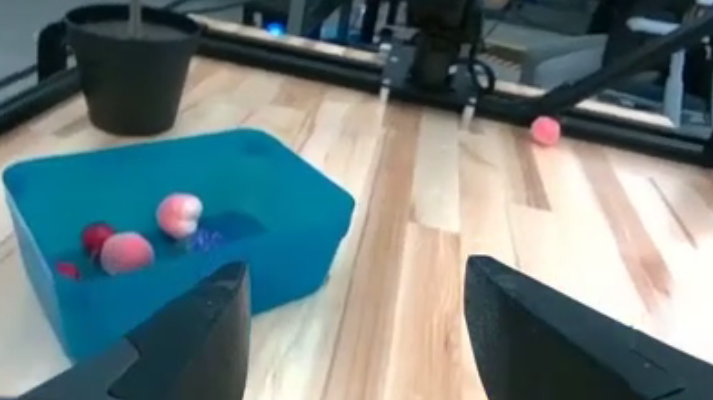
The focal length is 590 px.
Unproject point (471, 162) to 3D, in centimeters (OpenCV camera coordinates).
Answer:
(12.3, -4.1, 65.1)

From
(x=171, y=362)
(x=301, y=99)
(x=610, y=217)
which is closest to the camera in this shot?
(x=171, y=362)

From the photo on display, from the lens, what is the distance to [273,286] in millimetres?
364

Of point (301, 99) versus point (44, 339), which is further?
point (301, 99)

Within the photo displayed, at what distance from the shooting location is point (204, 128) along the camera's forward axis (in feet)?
1.939

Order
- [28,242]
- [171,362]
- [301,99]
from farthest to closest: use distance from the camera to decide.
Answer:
[301,99], [28,242], [171,362]

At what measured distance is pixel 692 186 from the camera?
2.363 ft

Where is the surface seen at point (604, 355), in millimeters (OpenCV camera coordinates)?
(28, 18, 71)

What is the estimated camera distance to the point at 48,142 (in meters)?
0.499

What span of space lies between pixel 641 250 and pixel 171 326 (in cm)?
55.5

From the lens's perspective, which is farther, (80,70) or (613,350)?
(80,70)

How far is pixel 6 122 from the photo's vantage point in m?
0.500

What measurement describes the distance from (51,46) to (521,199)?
0.544 metres

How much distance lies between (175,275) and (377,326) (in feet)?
0.485

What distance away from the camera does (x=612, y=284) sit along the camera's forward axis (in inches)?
19.46

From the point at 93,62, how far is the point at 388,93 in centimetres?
38.7

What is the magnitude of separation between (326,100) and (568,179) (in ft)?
0.959

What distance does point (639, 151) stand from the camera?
78.4 cm

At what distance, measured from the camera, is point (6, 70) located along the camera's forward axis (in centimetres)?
260.2

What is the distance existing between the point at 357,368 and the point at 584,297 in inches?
8.28

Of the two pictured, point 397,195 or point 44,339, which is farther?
point 397,195

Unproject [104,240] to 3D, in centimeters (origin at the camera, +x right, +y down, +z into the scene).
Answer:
(-16.6, 2.7, 37.3)

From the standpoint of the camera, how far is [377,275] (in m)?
0.438
